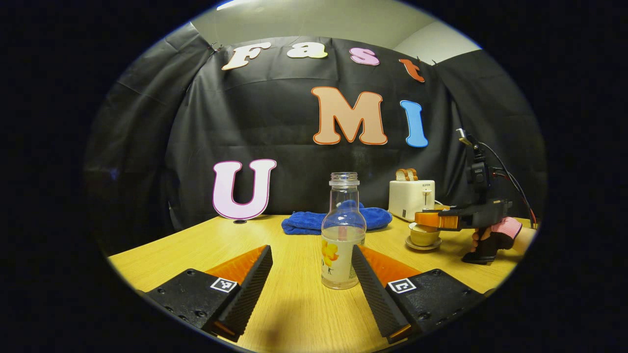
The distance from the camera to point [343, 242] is 0.167 metres.
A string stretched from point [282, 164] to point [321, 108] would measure 0.330 metres.
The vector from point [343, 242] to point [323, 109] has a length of 0.629 metres.
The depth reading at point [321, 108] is 0.622 metres.
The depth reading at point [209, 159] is 0.611 metres.
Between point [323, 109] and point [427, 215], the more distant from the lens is point [323, 109].
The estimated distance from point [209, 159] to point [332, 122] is 0.592 metres.
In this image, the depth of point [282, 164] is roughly 0.646 metres.
